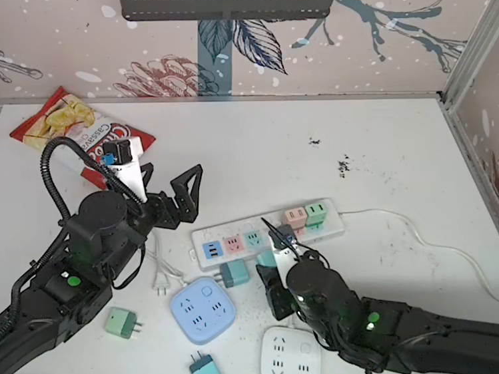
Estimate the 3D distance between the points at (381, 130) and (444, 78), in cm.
23.1
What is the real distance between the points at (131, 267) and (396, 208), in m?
0.64
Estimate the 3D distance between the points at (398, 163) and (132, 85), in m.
0.68
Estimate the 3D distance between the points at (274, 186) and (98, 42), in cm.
53.0
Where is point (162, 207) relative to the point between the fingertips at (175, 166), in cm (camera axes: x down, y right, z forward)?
5.2, -1.5, -9.4
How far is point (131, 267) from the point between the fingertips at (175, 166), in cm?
17.7
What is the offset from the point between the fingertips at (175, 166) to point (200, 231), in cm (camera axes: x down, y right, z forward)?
14.1, 4.1, 20.1
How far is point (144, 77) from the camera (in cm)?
123.5
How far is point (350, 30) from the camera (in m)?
1.13
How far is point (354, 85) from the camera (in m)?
1.26
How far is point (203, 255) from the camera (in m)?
0.93
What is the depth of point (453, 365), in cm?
53.6
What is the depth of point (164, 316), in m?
0.88
